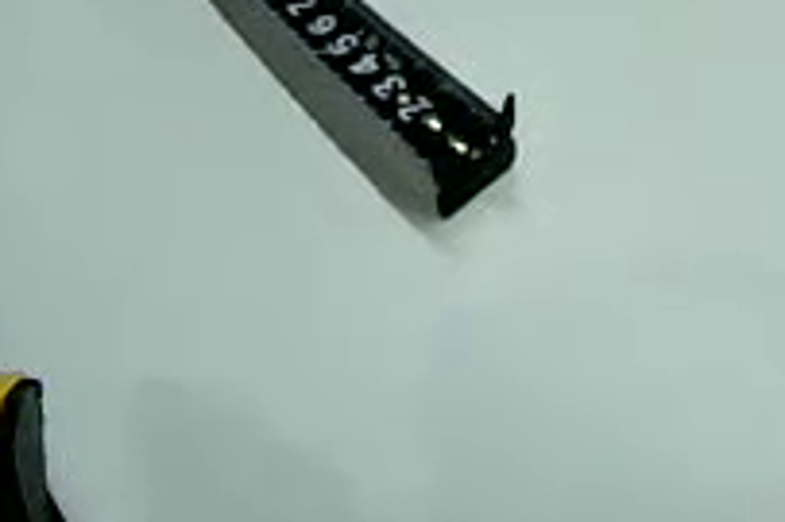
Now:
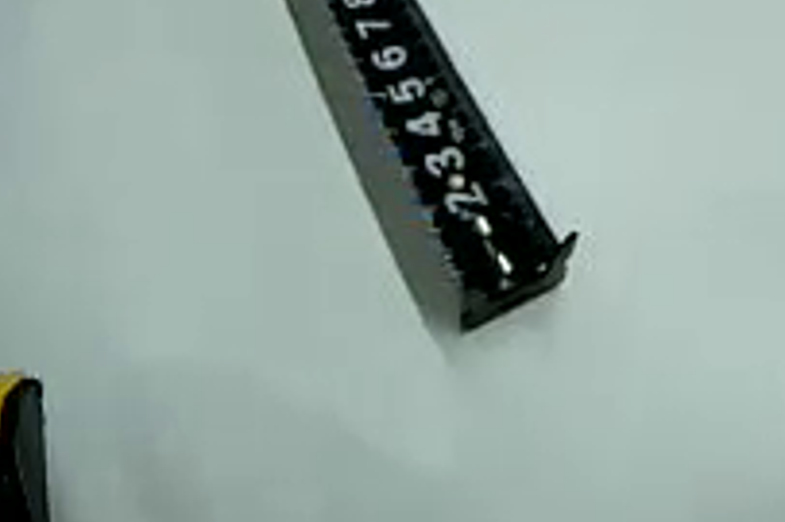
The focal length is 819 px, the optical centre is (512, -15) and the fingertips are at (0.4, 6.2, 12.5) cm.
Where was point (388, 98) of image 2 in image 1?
[329, 53]
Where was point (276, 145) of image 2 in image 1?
[238, 124]
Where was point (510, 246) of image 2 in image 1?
[462, 132]
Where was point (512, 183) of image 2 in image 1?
[451, 85]
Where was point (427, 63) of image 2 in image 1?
[355, 20]
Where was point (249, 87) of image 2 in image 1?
[203, 87]
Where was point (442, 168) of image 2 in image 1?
[389, 91]
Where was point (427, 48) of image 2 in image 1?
[352, 9]
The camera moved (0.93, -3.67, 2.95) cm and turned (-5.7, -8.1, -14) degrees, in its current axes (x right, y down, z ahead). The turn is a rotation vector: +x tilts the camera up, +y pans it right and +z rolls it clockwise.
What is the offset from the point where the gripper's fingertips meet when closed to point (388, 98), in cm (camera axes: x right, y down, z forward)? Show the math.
In image 1: (329, 53)
Lens distortion: small
With the camera's turn undone = (329, 53) rotated by (5.7, 8.1, 14) degrees = (446, -60)
Disparity in y = -60 - 98 = -158 px
Pixels from centre = -60 - (-15) = -45 px
Depth = (focal length * move down - pixels from centre * move ahead) / disparity = (819 * (-3.67) - (-45) * 2.95) / (-158) = (-3005.73 - (-132.75)) / (-158) = -2872.98 / (-158) = 18.2 cm
Right of the camera = (x - centre x) * depth / focal length = (388 - 512) * 18.2 / 819 = -2.8 cm
Down from the camera = (y - centre y) * depth / focal length = (98 - (-15)) * 18.2 / 819 = 2.5 cm
Offset = (right, down, depth) - fingertips = (-2.8, 2.5, 18.2) - (0.4, 6.2, 12.5) = (-3.2, -3.7, 5.7) cm
Would closing now pinch that exact spot? no
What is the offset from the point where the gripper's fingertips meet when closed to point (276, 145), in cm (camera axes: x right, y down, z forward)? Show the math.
In image 1: (238, 124)
Lens distortion: small
With the camera's turn undone = (238, 124) rotated by (5.7, 8.1, 14) degrees = (348, -15)
Disparity in y = -15 - 145 = -160 px
Pixels from centre = -15 - (-15) = 0 px
Depth = (focal length * move down - pixels from centre * move ahead) / disparity = (819 * (-3.67) - 0 * 2.95) / (-160) = (-3005.73 - 0) / (-160) = -3005.73 / (-160) = 18.8 cm
Right of the camera: about -5.6 cm
Down from the camera: about 3.8 cm
Offset = (right, down, depth) - fingertips = (-5.6, 3.8, 18.8) - (0.4, 6.2, 12.5) = (-6.0, -2.4, 6.3) cm
Would closing now pinch that exact spot? no
